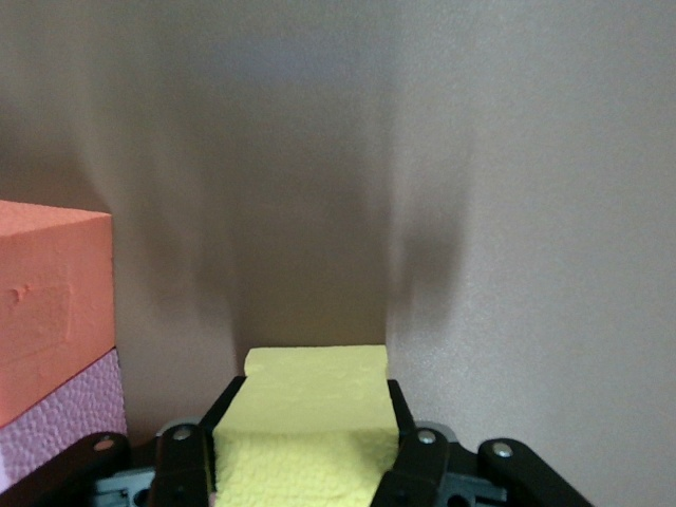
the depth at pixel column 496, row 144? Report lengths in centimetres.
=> It's roughly 14.9 cm from the lens.
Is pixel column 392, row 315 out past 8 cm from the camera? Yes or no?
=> Yes
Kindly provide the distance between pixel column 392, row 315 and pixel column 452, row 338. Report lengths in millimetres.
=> Around 27 mm, point to point.
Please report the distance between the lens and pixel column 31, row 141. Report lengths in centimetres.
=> Looks like 16.4 cm.
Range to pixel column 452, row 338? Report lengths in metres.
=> 0.169 m or so.
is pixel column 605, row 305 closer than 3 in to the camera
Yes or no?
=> No
